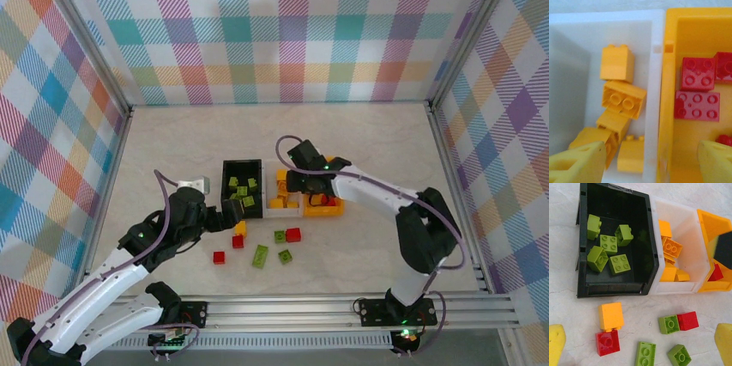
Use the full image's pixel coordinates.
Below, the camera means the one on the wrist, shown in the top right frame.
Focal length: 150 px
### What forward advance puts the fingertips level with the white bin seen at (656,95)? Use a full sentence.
To be level with the white bin seen at (656,95), the gripper must still advance 3.6 cm.

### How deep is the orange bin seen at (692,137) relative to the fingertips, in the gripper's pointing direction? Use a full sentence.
The forward offset of the orange bin seen at (692,137) from the gripper's fingertips along the gripper's pointing direction is 7.2 cm.

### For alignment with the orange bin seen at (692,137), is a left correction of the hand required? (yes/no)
no

